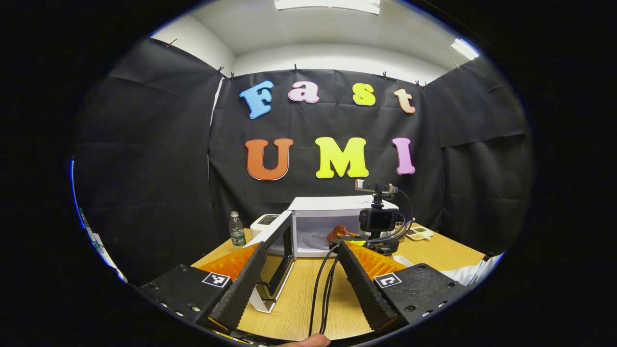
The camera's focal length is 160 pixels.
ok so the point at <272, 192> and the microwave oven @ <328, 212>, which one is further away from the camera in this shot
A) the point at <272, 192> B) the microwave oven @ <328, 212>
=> A
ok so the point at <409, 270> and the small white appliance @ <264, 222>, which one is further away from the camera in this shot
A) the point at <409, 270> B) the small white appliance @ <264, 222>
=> B
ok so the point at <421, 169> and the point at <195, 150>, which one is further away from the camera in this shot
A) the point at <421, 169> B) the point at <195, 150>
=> A
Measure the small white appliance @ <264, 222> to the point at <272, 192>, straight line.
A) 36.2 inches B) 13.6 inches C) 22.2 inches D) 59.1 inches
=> B
